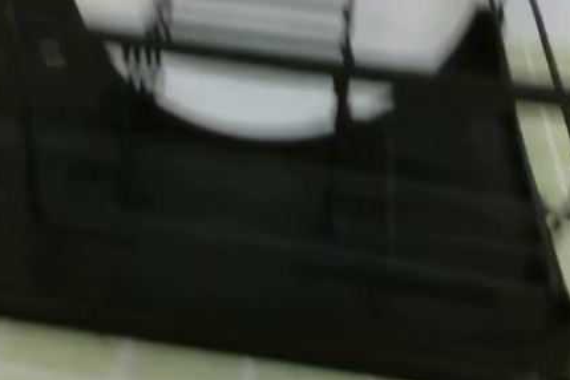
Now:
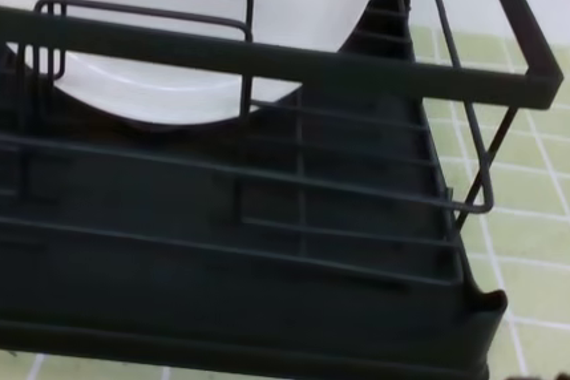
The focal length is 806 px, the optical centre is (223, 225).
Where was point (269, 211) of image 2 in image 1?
[356, 218]
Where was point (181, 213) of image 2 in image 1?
[269, 217]
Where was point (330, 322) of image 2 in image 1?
[416, 326]
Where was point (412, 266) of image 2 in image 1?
[503, 275]
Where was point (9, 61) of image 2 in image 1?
[112, 78]
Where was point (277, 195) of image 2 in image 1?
[364, 204]
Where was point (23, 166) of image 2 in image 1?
[119, 170]
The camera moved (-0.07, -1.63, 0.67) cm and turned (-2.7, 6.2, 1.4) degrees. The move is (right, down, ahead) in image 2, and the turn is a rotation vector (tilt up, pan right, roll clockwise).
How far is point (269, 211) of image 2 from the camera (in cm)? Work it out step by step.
Same point in image 1: (356, 218)
Lens distortion: small
Corrected for the turn = (356, 218) rotated by (2.7, -6.2, -1.4) degrees = (267, 178)
Shift in y = 178 − 211 = -33 px
Pixels from centre = 178 − 225 = -47 px
Depth = (focal length × move down − pixels from centre × move ahead) ÷ shift = (806 × (-1.63) − (-47) × 0.67) ÷ (-33) = (-1313.78 − (-31.49)) ÷ (-33) = -1282.29 ÷ (-33) = 38.9 cm
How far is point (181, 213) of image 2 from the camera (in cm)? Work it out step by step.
Same point in image 1: (269, 217)
Lens distortion: small
Corrected for the turn = (269, 217) rotated by (2.7, -6.2, -1.4) degrees = (181, 179)
Shift in y = 179 − 213 = -34 px
Pixels from centre = 179 − 225 = -46 px
Depth = (focal length × move down − pixels from centre × move ahead) ÷ shift = (806 × (-1.63) − (-46) × 0.67) ÷ (-34) = (-1313.78 − (-30.82)) ÷ (-34) = -1282.96 ÷ (-34) = 37.7 cm
